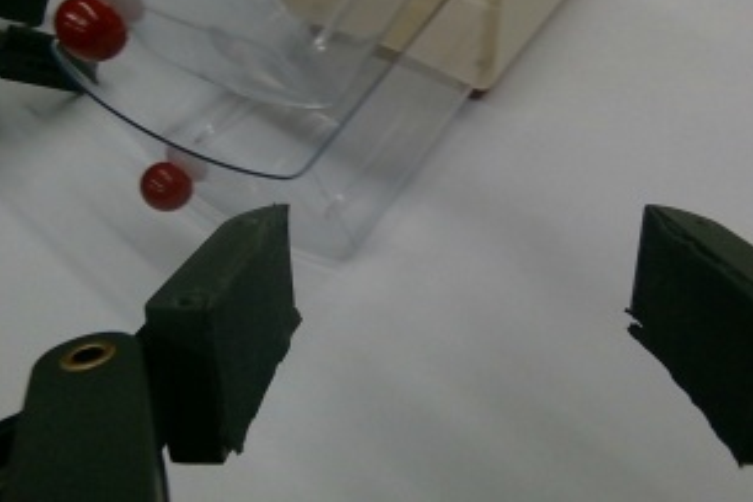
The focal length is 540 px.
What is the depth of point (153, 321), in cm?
6.7
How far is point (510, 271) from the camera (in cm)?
19.4
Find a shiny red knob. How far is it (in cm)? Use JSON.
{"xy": [89, 23], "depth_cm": 14.2}
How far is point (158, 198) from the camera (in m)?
0.179
